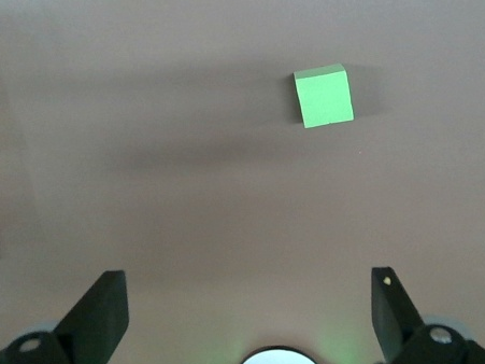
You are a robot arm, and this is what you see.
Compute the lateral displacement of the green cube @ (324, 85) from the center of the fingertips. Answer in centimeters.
Right by 6.7 centimeters
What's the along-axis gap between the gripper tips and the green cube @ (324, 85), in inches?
12.8 inches
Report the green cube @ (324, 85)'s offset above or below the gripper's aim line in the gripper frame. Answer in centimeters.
Up by 6.5 centimeters
